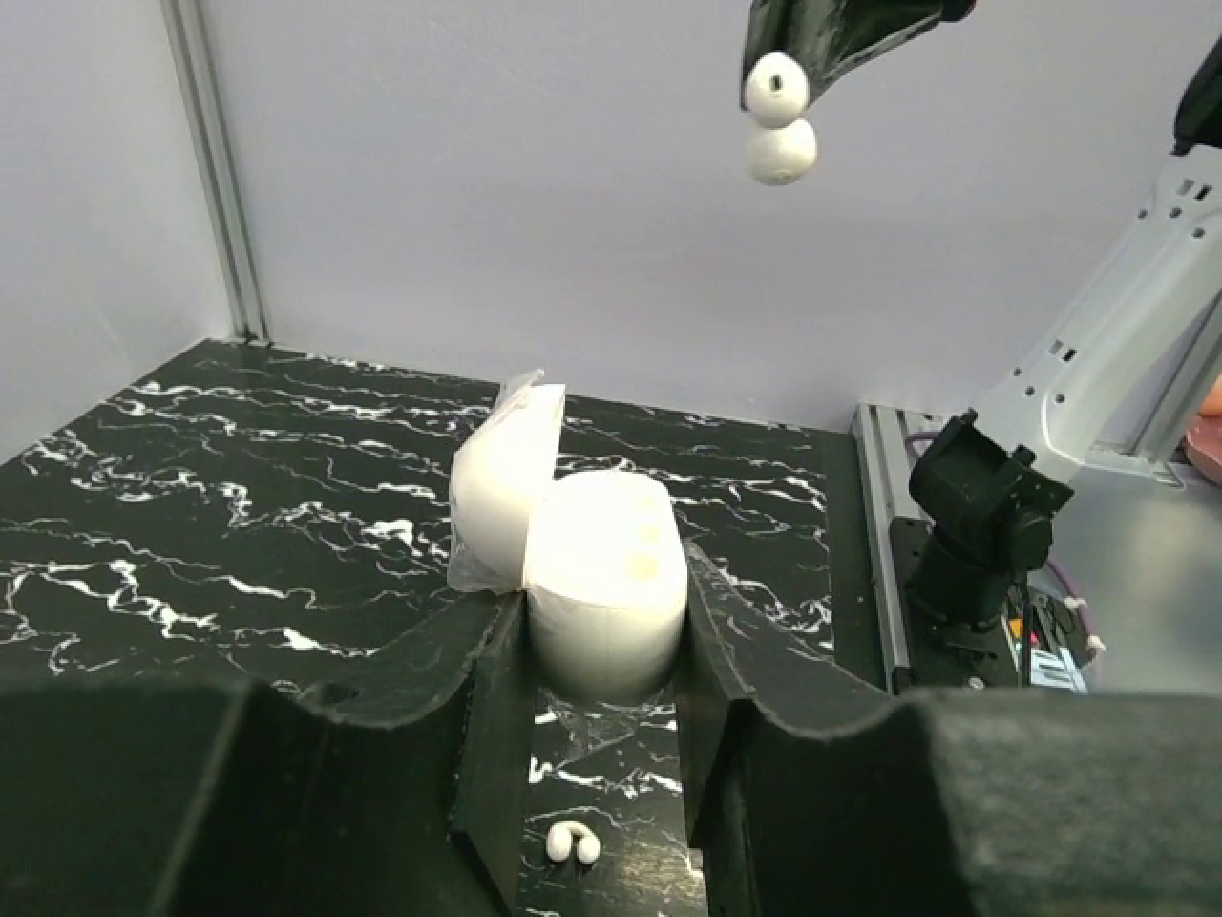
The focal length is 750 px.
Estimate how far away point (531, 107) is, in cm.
72.2
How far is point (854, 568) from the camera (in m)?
0.605
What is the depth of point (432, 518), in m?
0.613
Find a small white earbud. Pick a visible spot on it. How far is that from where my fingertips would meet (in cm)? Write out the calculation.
Where the fingertips would meet: at (604, 562), depth ≈ 14.9 cm
Small white earbud: at (778, 86), depth ≈ 16.1 cm
Forward = object depth - fingertip depth = 16.1 - 14.9 = 1.2 cm
Right of the fingertips ≈ 3.8 cm
Down from the fingertips ≈ -10.2 cm
Straight-line distance = √(forward² + right² + down²) = √(1.2² + 3.8² + (-10.2)²) = 11.0 cm
